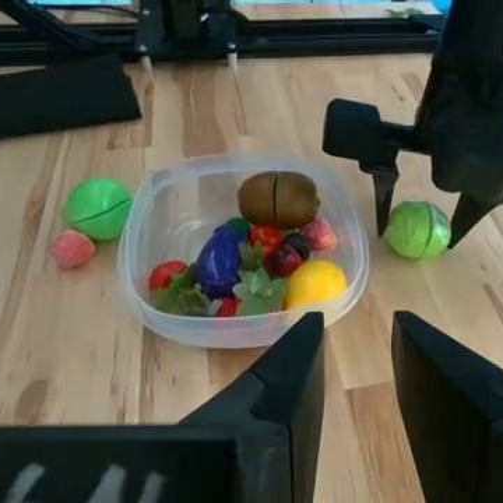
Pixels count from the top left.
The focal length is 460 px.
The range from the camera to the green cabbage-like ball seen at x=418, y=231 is 14.3 inches.
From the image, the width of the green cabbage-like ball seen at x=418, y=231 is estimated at 2.0 inches.
